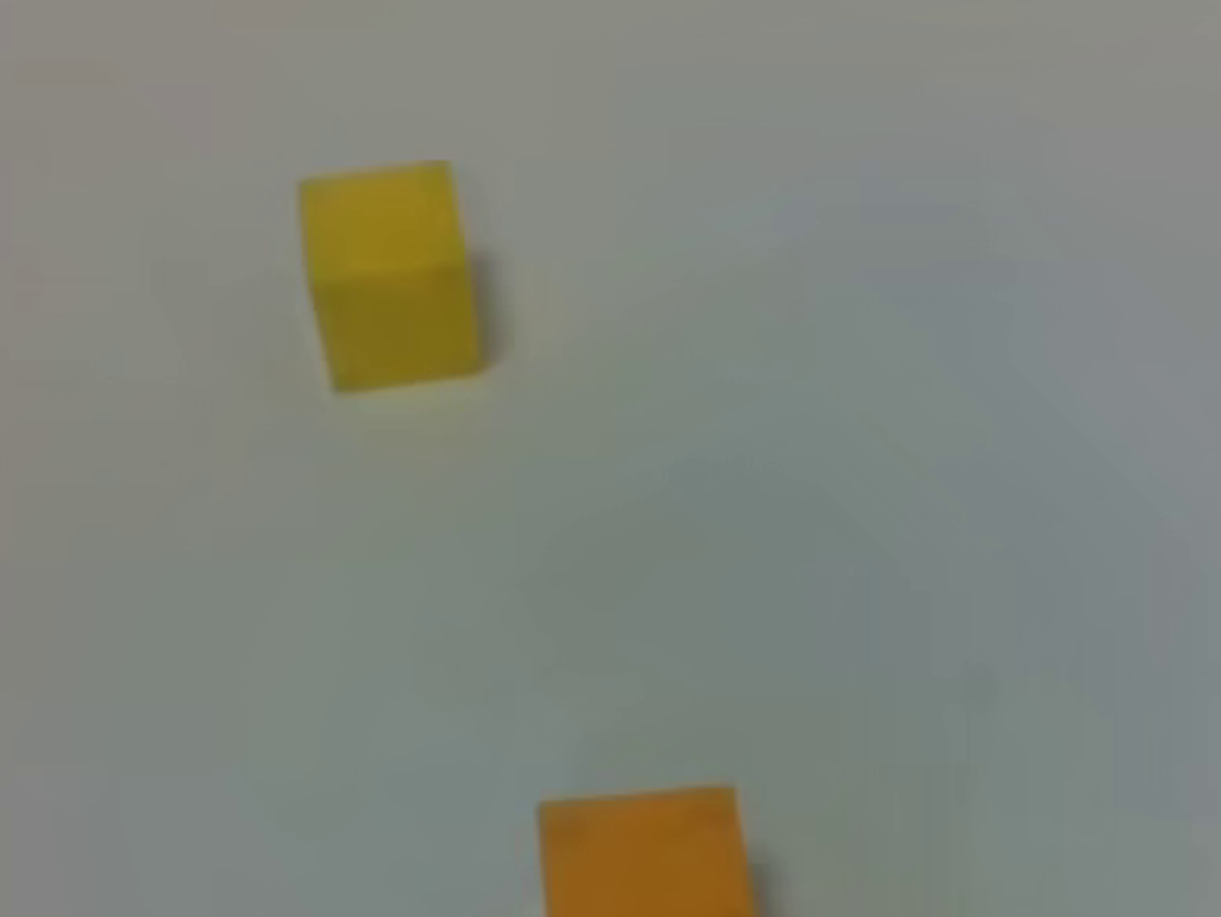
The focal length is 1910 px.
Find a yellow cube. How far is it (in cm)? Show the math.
Position in the image: (393, 271)
Edges: (377, 172), (405, 383)
Size in pixels = √((405 − 377)² + (383 − 172)²) = 213 px
Real size ≈ 5.3 cm
Distance = focal length × real size ÷ size in pixels = 1910 × 5.3 ÷ 213 = 47.5 cm
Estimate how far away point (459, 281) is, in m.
0.475
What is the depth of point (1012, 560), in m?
0.462
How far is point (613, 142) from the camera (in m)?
0.562
